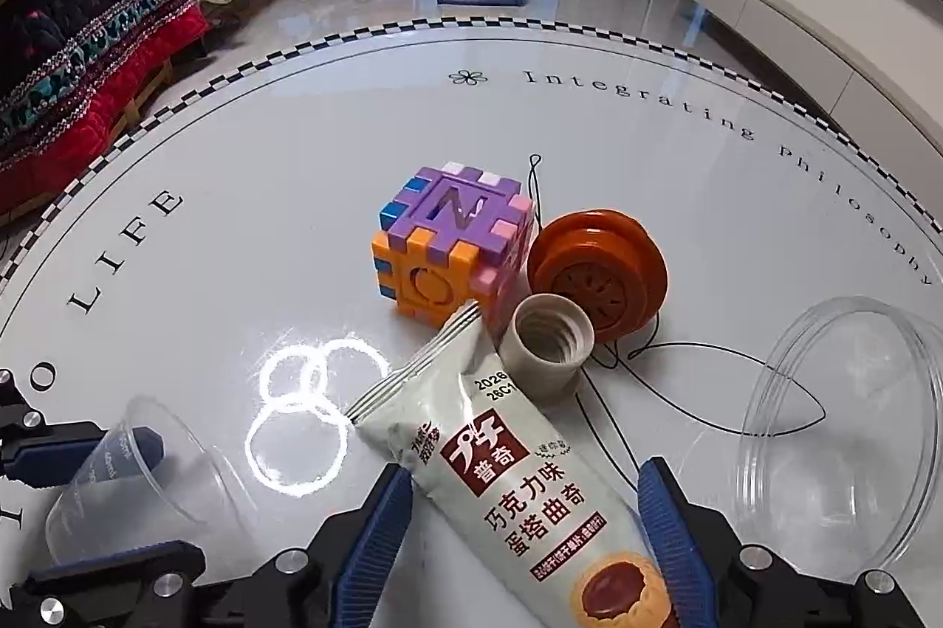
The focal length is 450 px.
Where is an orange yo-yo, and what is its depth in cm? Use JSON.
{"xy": [598, 277], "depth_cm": 13.1}
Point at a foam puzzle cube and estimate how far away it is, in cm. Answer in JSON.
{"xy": [450, 244], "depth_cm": 12.1}
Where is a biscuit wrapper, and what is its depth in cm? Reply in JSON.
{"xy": [546, 517], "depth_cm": 9.9}
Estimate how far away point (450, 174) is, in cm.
13.6
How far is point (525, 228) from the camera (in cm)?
13.6
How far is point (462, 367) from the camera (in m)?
0.118
